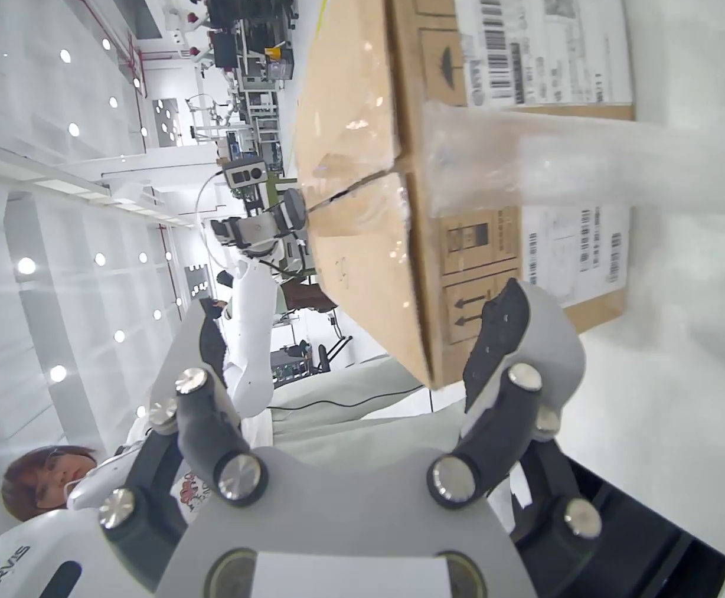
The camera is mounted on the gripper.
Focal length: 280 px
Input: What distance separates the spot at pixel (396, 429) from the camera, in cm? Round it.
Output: 81 cm.
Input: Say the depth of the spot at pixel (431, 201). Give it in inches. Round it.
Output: 5 in.
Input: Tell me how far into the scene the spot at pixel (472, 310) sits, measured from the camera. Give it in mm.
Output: 152 mm.
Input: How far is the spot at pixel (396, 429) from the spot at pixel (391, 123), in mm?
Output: 823 mm.
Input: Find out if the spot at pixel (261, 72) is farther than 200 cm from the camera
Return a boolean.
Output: True
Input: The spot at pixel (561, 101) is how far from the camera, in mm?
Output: 138 mm.
